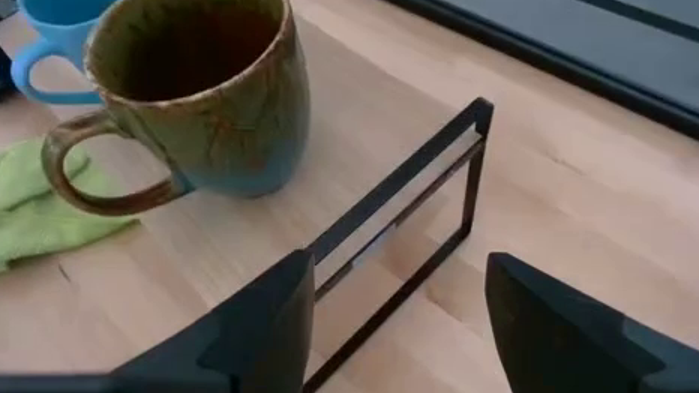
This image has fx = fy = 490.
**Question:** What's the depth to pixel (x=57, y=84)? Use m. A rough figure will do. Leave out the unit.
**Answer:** 0.42

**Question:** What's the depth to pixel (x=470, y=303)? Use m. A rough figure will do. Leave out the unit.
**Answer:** 0.41

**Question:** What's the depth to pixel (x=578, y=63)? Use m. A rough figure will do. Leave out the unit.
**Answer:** 0.52

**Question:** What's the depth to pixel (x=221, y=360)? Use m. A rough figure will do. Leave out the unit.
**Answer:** 0.06

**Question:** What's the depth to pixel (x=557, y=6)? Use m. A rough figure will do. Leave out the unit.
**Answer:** 1.98

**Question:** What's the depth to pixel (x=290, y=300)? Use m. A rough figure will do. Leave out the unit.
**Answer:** 0.08

